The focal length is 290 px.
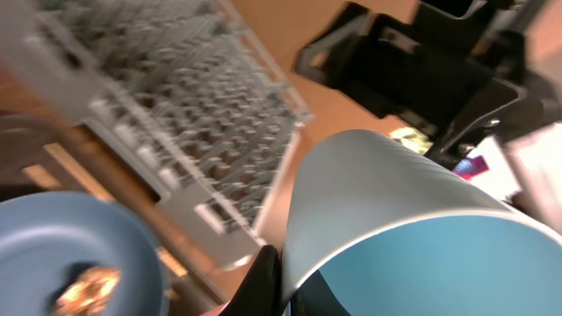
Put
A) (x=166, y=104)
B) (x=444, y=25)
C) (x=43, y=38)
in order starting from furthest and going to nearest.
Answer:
1. (x=166, y=104)
2. (x=43, y=38)
3. (x=444, y=25)

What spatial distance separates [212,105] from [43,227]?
1.253 ft

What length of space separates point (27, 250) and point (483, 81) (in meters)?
0.427

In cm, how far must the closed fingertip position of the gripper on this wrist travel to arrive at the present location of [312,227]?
3.2

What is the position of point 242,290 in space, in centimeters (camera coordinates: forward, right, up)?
(6.4, -0.9, -3.0)

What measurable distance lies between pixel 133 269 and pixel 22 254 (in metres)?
0.107

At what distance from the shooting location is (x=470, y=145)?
19.1cm

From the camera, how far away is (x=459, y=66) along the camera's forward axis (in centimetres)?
19.2

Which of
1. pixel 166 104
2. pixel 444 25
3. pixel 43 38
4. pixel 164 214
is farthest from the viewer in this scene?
pixel 166 104

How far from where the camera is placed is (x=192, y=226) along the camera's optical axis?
427 mm

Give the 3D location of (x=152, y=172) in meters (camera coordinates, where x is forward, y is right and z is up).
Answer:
(0.388, -0.179, -0.019)

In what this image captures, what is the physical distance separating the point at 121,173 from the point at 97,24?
26.2 cm

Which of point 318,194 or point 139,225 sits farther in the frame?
point 139,225

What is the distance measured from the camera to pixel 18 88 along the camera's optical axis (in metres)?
0.349

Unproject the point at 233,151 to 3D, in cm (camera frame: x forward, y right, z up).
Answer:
(59.6, -10.4, 1.5)

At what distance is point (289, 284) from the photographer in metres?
0.066

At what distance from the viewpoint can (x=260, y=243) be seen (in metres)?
0.421

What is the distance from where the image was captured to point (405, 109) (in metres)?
0.225

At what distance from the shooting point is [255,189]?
59.0 centimetres

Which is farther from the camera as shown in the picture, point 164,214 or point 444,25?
point 164,214

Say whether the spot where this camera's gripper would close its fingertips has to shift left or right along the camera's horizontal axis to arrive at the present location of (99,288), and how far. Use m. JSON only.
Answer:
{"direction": "left", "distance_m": 0.194}

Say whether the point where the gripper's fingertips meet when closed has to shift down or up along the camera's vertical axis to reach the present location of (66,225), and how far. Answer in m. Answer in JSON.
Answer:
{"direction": "down", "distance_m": 0.040}

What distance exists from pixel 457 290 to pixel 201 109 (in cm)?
55.2

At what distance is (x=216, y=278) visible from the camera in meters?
0.453

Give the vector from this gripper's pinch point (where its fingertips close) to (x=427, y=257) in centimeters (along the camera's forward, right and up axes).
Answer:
(1.8, 5.9, -0.6)

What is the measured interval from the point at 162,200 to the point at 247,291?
15.29 inches

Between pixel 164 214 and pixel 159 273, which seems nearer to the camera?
pixel 159 273
